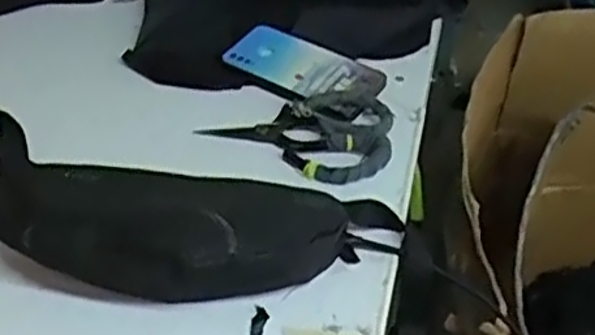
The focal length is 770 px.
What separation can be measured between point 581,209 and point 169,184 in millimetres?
873

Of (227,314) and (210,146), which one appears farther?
(210,146)

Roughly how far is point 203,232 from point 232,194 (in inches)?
2.75

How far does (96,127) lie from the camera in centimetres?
75.9

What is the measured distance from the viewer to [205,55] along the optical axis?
0.80 meters

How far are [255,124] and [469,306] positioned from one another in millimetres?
308

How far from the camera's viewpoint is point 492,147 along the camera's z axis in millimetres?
1146

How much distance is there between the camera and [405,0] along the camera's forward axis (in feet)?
2.60

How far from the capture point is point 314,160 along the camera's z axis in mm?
682

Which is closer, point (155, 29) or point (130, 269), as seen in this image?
point (130, 269)

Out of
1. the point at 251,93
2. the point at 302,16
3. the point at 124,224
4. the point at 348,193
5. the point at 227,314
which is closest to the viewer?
the point at 124,224

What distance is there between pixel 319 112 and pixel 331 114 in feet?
0.04

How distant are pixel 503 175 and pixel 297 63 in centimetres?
52.4

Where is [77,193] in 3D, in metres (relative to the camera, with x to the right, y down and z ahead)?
(-0.165, 0.020, 0.570)

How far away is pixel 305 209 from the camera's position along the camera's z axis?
59.6cm

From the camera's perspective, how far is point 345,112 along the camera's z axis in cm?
72.4

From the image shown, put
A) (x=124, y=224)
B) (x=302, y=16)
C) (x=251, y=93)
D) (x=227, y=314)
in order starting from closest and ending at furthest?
1. (x=124, y=224)
2. (x=227, y=314)
3. (x=251, y=93)
4. (x=302, y=16)

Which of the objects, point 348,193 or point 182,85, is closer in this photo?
point 348,193

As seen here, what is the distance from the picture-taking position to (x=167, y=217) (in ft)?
1.77

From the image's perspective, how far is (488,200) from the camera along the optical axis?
4.003 feet

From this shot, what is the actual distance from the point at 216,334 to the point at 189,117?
25.2cm

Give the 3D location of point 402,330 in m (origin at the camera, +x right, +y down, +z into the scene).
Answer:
(0.090, 0.140, 0.658)

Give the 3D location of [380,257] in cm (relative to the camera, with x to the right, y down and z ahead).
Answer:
(6.6, 7.2, 61.2)
